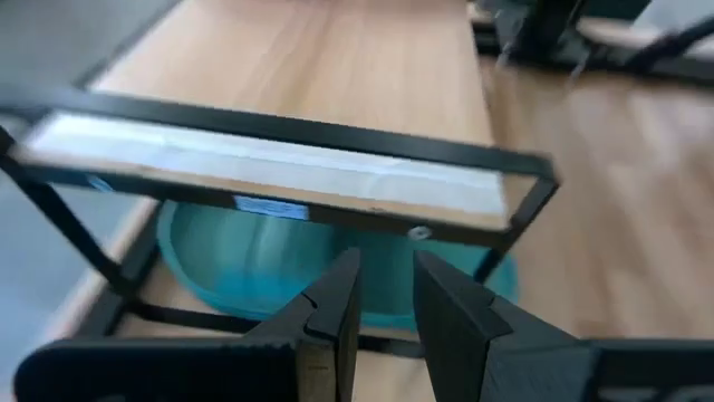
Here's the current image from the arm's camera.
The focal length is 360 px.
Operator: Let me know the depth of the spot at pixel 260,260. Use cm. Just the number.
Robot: 22.6
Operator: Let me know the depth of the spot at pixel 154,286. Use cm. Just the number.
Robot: 26.3
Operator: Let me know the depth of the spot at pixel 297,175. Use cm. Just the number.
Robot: 14.5
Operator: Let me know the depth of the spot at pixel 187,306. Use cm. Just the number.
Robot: 25.6
